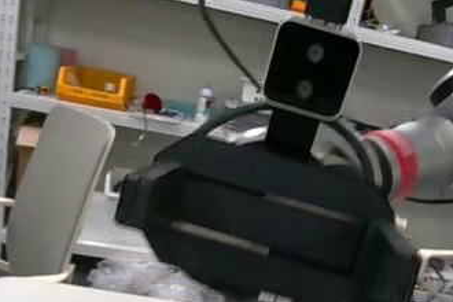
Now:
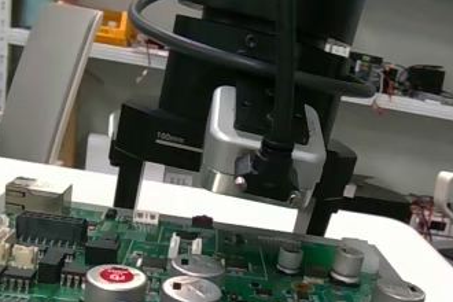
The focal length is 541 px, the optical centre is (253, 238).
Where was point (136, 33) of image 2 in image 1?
[133, 97]
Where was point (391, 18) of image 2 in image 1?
[376, 83]
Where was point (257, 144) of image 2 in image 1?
out of view
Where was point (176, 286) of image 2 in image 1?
out of view
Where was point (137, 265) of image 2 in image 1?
out of view
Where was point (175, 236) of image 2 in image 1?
out of view
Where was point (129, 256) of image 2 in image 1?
out of view
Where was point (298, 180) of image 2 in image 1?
out of view
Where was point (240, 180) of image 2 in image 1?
out of view
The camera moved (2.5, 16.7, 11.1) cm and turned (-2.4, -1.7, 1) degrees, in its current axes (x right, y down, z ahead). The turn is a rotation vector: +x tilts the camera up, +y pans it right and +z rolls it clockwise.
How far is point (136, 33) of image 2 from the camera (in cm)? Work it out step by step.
In image 1: (133, 97)
Lens distortion: small
With the camera's turn undone = (133, 97) rotated by (2.4, 1.7, -1) degrees = (146, 75)
Parallax in y = 75 - 33 = 42 px
Pixels from centre = 75 - 238 = -163 px
Depth = (focal length * move down - pixels from centre * move ahead) / parallax = (541 * 16.7 - (-163) * 11.1) / 42 = (9034.7 - (-1809.3)) / 42 = 10844 / 42 = 258.2 cm
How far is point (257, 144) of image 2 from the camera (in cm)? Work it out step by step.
In image 1: out of view, so can't triangulate
Estimated depth ~ 18.3 cm
